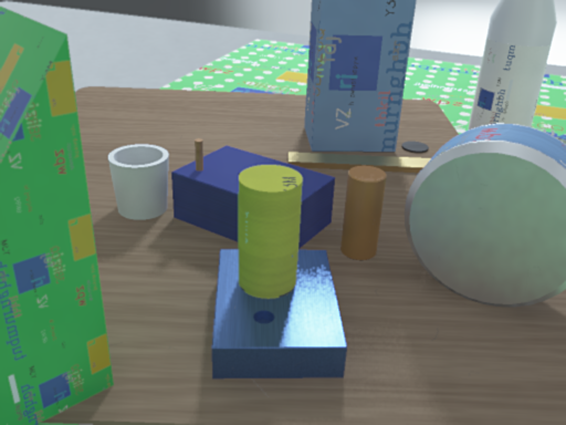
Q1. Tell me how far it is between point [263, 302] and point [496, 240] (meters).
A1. 0.111

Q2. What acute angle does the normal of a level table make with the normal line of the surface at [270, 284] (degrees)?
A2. 90

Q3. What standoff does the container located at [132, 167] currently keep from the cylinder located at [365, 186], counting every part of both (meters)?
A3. 0.109

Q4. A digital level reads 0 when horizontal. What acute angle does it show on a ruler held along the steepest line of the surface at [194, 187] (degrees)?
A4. 90

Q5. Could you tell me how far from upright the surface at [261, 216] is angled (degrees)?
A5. 0

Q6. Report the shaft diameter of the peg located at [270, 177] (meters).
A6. 0.027

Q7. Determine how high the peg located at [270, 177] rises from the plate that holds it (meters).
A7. 0.053

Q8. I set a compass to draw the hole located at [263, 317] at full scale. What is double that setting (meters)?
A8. 0.009

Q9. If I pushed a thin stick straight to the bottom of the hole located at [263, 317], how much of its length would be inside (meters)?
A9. 0.005

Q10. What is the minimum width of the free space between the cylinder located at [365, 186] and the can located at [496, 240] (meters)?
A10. 0.016

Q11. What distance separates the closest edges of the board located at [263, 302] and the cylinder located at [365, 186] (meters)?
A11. 0.023

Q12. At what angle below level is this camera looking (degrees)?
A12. 28

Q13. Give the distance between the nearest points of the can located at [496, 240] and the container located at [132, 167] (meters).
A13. 0.144

